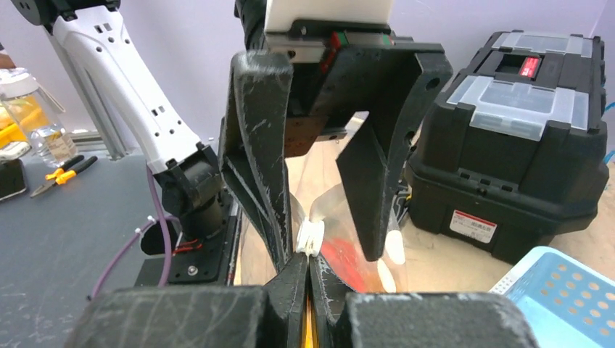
the point at (489, 56) camera depth (centimetres) = 50.4
closest between the point at (450, 72) and the point at (523, 40) = point at (450, 72)
the point at (370, 225) camera range (centimetres) = 19.0
distant one of the point at (460, 188), the point at (281, 251) = point at (460, 188)
lens-to-point at (240, 174) distance (centimetres) = 17.3
